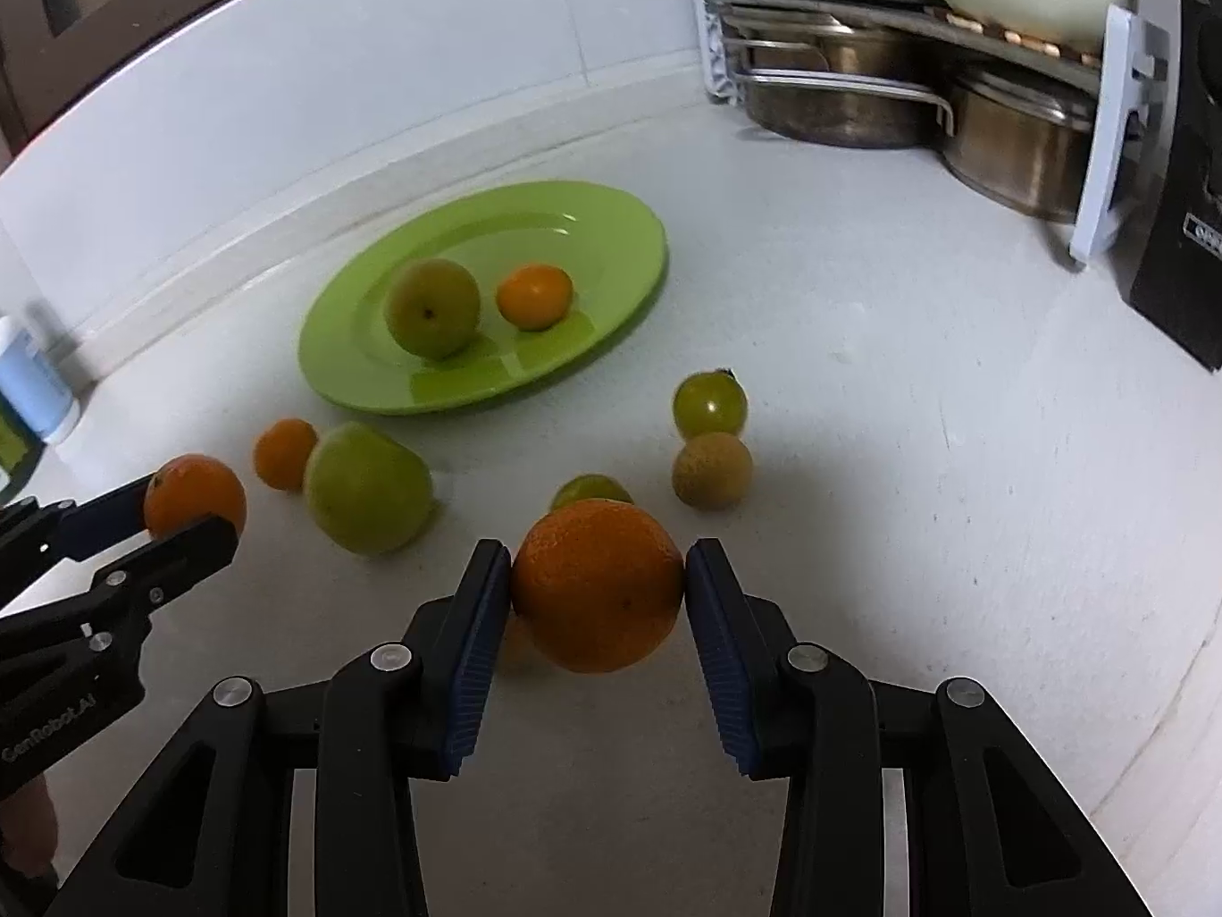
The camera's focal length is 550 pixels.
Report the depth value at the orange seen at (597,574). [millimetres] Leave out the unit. 109
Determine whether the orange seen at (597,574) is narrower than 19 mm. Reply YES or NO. NO
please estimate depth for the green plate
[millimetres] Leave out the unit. 316
